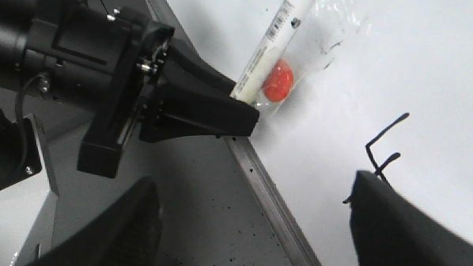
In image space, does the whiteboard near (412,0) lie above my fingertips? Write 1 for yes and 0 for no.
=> 1.
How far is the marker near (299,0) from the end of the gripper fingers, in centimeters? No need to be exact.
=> Around 14 centimeters to the marker near (299,0).
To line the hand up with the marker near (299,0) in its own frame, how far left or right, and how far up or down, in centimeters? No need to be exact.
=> The sideways and vertical offset from the gripper's axis to the marker near (299,0) is 3 centimeters right and 5 centimeters up.
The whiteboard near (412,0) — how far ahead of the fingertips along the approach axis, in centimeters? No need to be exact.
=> The whiteboard near (412,0): 14 centimeters.
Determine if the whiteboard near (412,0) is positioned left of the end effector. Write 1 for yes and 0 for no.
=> 0
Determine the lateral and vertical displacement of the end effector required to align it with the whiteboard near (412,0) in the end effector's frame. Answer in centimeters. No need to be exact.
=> Move the gripper 10 centimeters right and 4 centimeters up.
